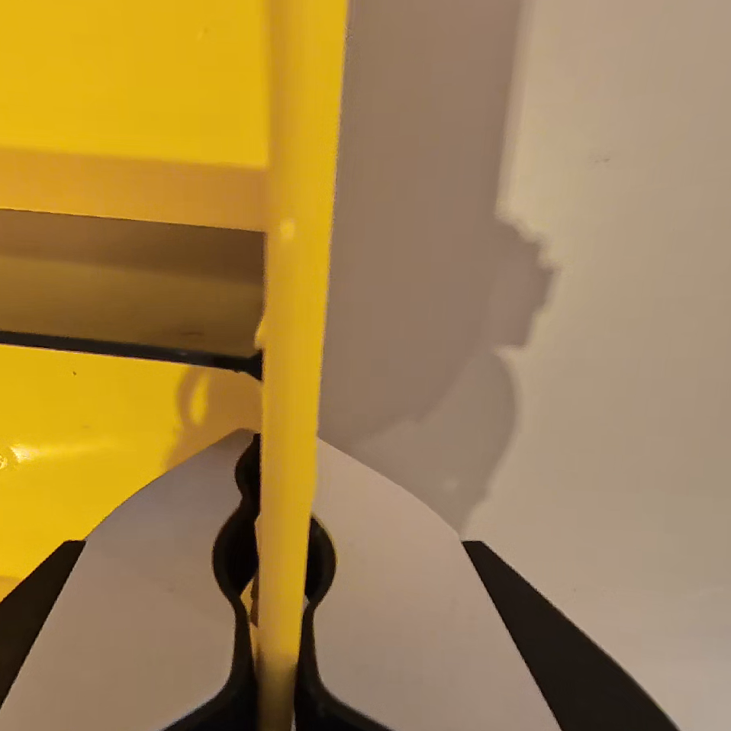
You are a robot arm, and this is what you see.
What's the camera depth reading for the spot at pixel <607, 292> in metres? Answer in JSON.
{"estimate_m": 0.157}
Is the spot at pixel <671, 127> out past 0.3 meters from the camera? Answer in JSON.
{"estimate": false}
How far is the spot at pixel <578, 558> from me, looking through this camera in metres? Answer in JSON.
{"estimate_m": 0.187}
What's the z-distance of the spot at pixel <568, 516> from the camera in metres? Answer in JSON.
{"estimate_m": 0.182}
Check whether the distance from the camera to the spot at pixel <94, 653> is below 0.11 meters. Answer in JSON.
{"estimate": true}
Of the spot at pixel <304, 188> and the spot at pixel <630, 321>, which sits deeper in the scene? Answer in JSON.
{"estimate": "spot at pixel <630, 321>"}
